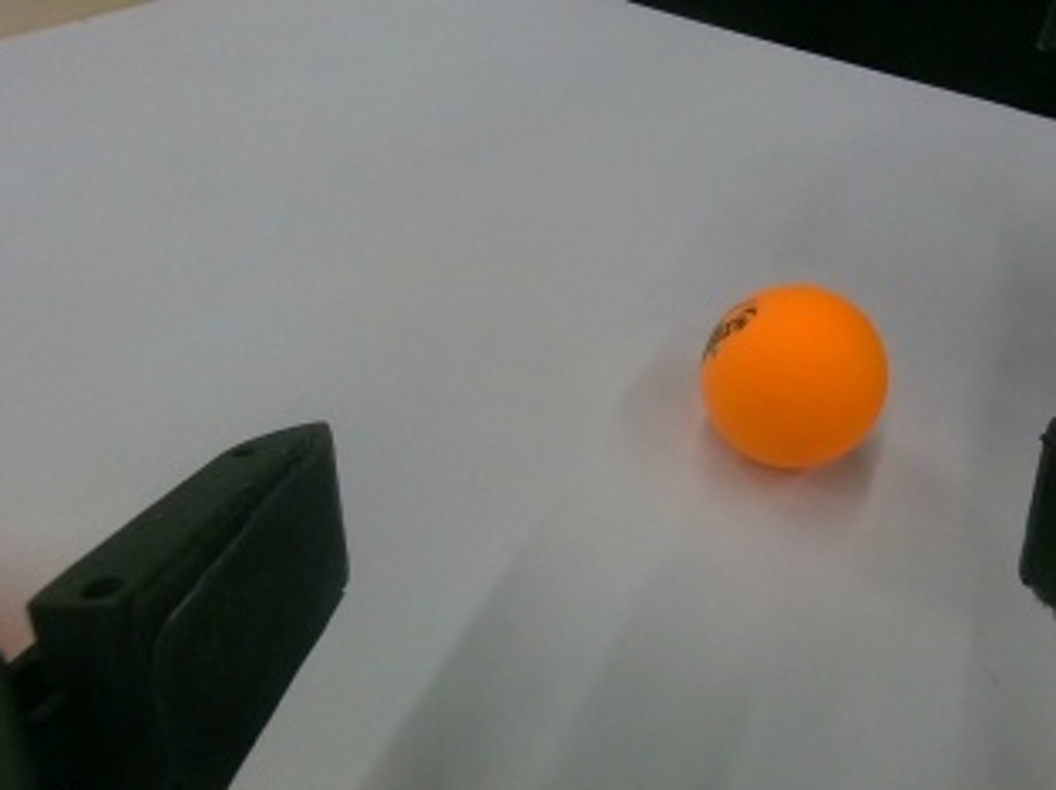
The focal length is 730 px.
**Question:** Judging by the image, how wide do you think the orange ball near (795, 358) is?
A. 0.9 centimeters
B. 3.8 centimeters
C. 1.8 centimeters
**Answer:** B

